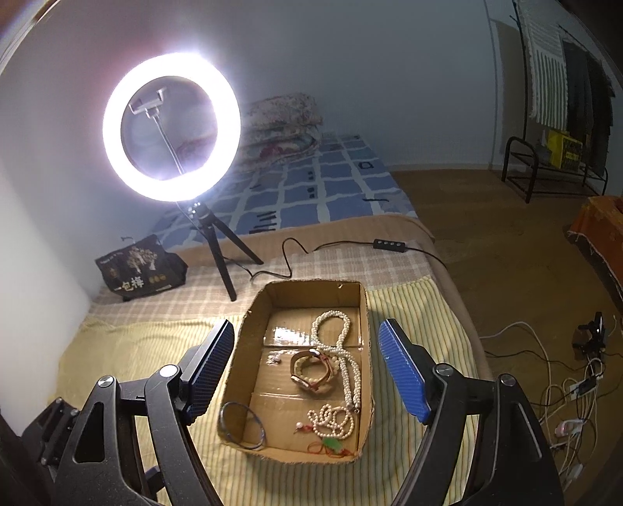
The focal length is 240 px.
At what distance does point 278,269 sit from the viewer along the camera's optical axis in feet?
1.664

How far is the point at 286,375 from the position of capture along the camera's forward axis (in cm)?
32.3

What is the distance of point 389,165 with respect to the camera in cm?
154.0

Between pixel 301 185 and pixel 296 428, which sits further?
pixel 301 185

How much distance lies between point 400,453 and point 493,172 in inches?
79.68

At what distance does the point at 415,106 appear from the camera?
1.239m

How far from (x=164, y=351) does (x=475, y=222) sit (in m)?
1.353

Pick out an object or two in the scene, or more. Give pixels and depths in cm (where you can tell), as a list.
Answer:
- green charm (333,444): 22.7 cm
- open cardboard box (243,343): 32.3 cm
- long pearl necklace (343,354)
- black printed bag (142,269): 48.5 cm
- tripod (209,231): 42.7 cm
- brown watch (312,370): 32.2 cm

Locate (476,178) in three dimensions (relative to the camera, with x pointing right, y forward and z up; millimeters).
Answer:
(1233, 1349, 588)

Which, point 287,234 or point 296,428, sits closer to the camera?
point 296,428

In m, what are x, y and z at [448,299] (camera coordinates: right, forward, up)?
(0.257, 0.377, -0.073)

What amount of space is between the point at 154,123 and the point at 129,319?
0.458 m

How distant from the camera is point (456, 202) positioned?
45.51 inches

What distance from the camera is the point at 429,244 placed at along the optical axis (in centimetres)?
49.0

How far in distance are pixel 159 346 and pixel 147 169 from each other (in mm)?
341

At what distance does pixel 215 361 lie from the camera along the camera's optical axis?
0.090 metres

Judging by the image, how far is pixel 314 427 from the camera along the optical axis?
0.815ft

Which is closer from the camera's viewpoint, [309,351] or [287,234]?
[309,351]
